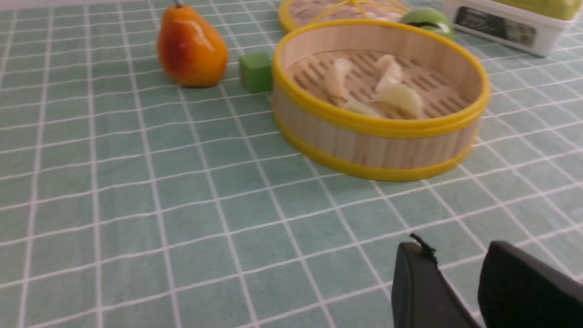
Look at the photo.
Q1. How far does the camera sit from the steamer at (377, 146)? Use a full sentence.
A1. Measured from the camera, the steamer at (377, 146) is 360 millimetres away.

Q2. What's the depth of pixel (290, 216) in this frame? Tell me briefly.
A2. Pixel (290, 216) lies at roughly 350 millimetres from the camera.

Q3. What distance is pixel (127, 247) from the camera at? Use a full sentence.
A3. Seen from the camera, pixel (127, 247) lies at a depth of 316 millimetres.

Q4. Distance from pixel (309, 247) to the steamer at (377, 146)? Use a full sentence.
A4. In the real scene, the steamer at (377, 146) and pixel (309, 247) are separated by 108 millimetres, point to point.

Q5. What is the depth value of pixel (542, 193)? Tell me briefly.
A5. In camera coordinates, pixel (542, 193) has a depth of 397 millimetres.

